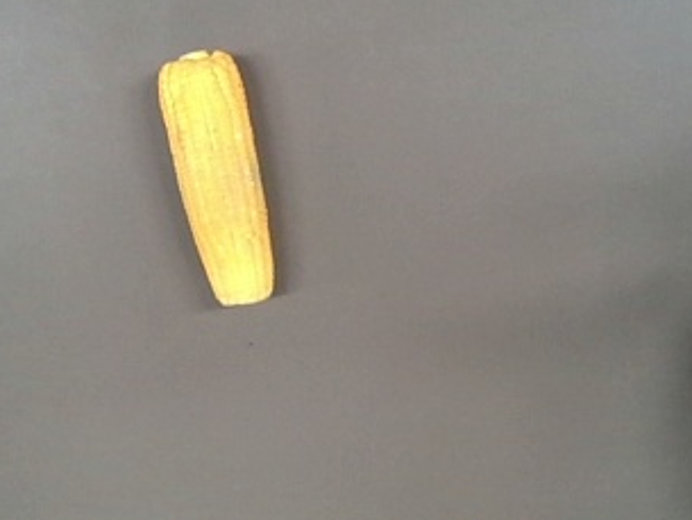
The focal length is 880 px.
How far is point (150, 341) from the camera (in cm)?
58.1
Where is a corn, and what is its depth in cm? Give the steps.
Position in the image: (200, 89)
Opposite edges: (193, 52), (243, 304)
Size in the image = sqrt((243 - 193)^2 + (304 - 52)^2) = 257 px
Actual size ≈ 15.5 cm
Distance from the camera = focal length * actual size / size in the image = 880 * 15.5 / 257 = 53.1 cm
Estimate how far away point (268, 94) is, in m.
0.552
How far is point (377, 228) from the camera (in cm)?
56.6
